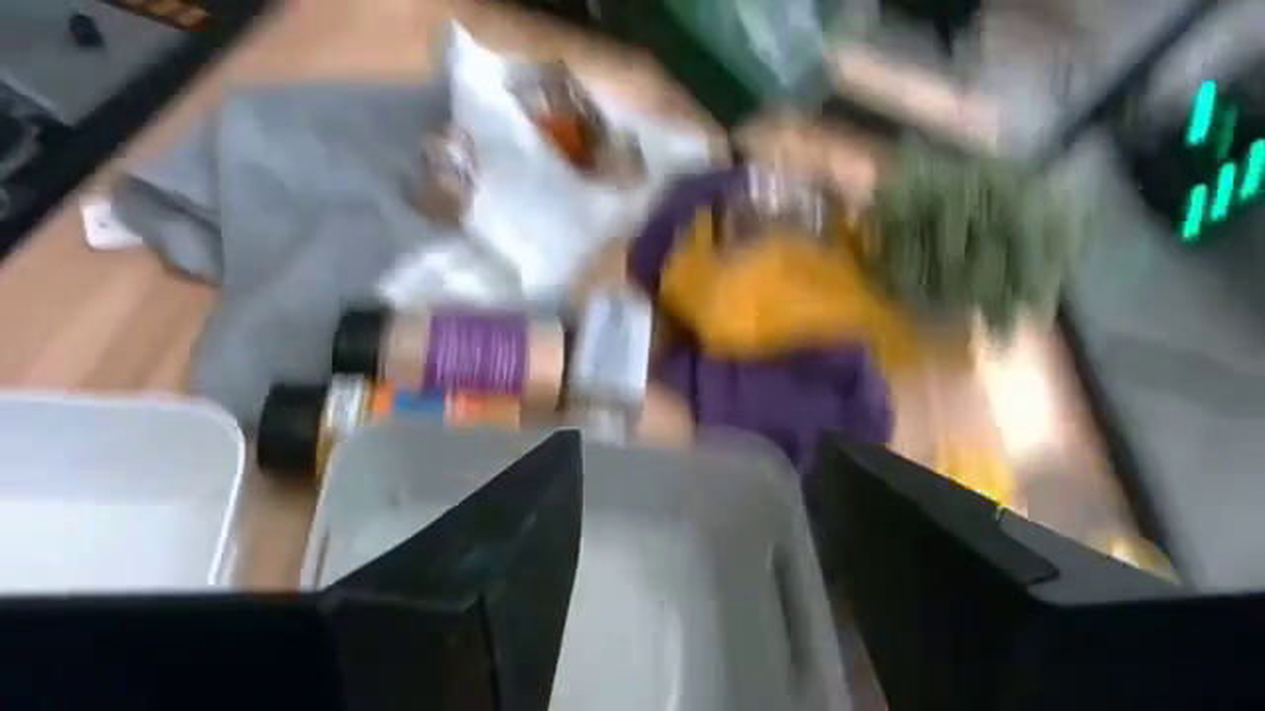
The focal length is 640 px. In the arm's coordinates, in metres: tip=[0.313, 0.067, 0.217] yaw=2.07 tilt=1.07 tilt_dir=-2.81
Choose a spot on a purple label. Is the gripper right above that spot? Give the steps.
Purple label: at (477, 352)
Going straight down, the gripper lands at: (500, 710)
Error right in the picture: about -0.038 m
Error up in the picture: about 0.148 m
Picture right, in the arm's axes = (cos(yaw), sin(yaw)) = (cos(2.07), sin(2.07)) = (-0.479, 0.878)
Picture up, in the arm's axes = (-sin(yaw), cos(yaw)) = (-0.878, -0.479)
Move = error right * picture right + error up * picture up = -0.038 * (-0.479, 0.878) + 0.148 * (-0.878, -0.479) = (-0.112, -0.104) m
New position = tip + move = (0.313, 0.067) + (-0.112, -0.104) = (0.201, -0.037) m
Length of the move = sqrt((-0.112)^2 + (-0.104)^2) = 0.153 m
Lined up (within 0.02 m)? 0.153 >= 0.02, so no
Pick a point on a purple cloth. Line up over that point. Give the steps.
Purple cloth: at (797, 395)
Going straight down, the gripper lands at: (500, 710)
Error right in the picture: about 0.157 m
Error up in the picture: about 0.177 m
Picture right, in the arm's axes = (cos(yaw), sin(yaw)) = (cos(2.07), sin(2.07)) = (-0.479, 0.878)
Picture up, in the arm's axes = (-sin(yaw), cos(yaw)) = (-0.878, -0.479)
Move = error right * picture right + error up * picture up = 0.157 * (-0.479, 0.878) + 0.177 * (-0.878, -0.479) = (-0.231, 0.053) m
New position = tip + move = (0.313, 0.067) + (-0.231, 0.053) = (0.082, 0.120) m
Length of the move = sqrt((-0.231)^2 + 0.053^2) = 0.237 m
Lined up to begin with (within 0.02 m)? 0.237 >= 0.02, so no
